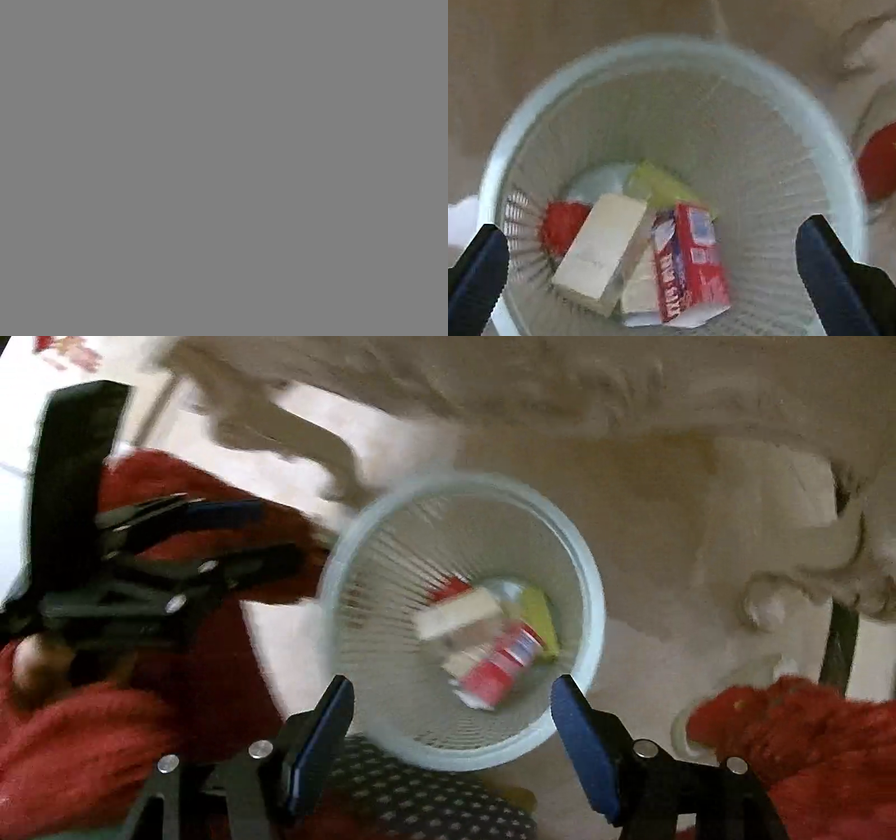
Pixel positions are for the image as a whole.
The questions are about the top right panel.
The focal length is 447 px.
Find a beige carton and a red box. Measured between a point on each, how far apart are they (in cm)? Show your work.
Beige carton: pixel (600, 248), depth ≈ 37.7 cm
Red box: pixel (692, 263), depth ≈ 37.0 cm
Gap in the image plane ≈ 8.1 cm
Depth gap = 37.7 − 37.0 = 0.7 cm
Distance = √(gap in the image plane² + depth gap²) = √(8.1² + 0.7²) = 8.1 cm
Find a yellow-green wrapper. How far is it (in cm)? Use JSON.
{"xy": [663, 183], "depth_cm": 44.4}
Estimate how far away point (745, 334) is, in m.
0.30
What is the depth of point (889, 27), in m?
0.65
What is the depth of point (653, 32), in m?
0.55
